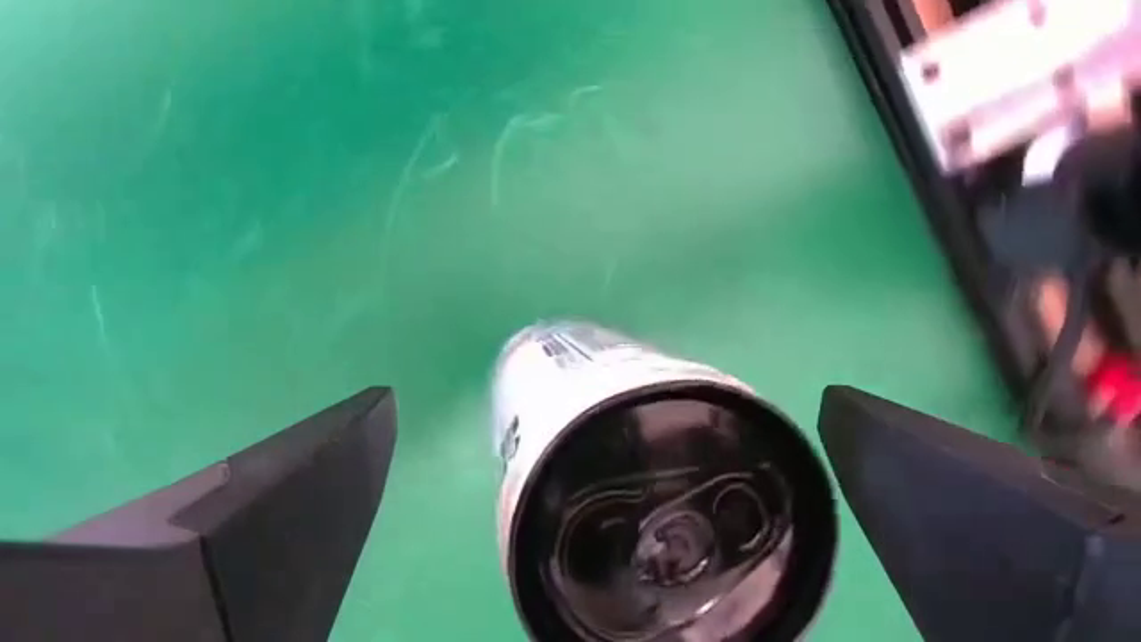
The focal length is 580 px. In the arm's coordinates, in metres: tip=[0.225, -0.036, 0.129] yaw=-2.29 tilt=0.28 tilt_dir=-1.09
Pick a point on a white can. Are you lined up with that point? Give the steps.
White can: pixel (646, 485)
Spot straight below the gripper: (624, 421)
Error right in the image ≈ 0.004 m
Error up in the image ≈ -0.010 m
Image right, in the arm's axes = (cos(yaw), sin(yaw)) = (cos(-2.29), sin(-2.29)) = (-0.659, -0.752)
Image up, in the arm's axes = (-sin(yaw), cos(yaw)) = (0.752, -0.659)
Move = error right × image right + error up × image up = 0.004 × (-0.659, -0.752) + (-0.010) × (0.752, -0.659) = (-0.010, 0.004) m
Target = tip + move = (0.225, -0.036) + (-0.010, 0.004) = (0.215, -0.032) m
Distance to move = √((-0.010)² + 0.004²) = 0.011 m
Lined up (within 0.02 m)? 0.011 < 0.02, so yes
